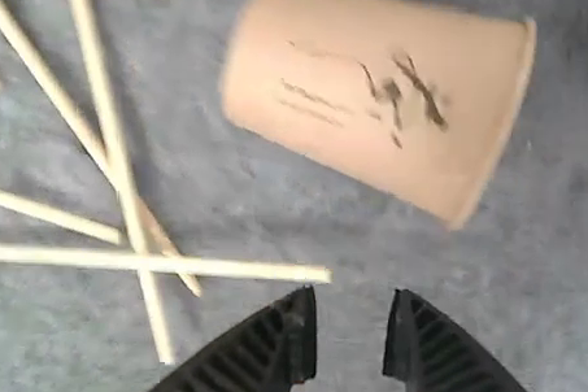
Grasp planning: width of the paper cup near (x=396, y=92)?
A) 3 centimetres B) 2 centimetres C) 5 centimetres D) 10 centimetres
C)
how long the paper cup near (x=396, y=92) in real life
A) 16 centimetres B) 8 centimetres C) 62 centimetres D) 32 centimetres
B)
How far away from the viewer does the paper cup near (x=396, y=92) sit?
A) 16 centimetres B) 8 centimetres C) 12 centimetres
A)
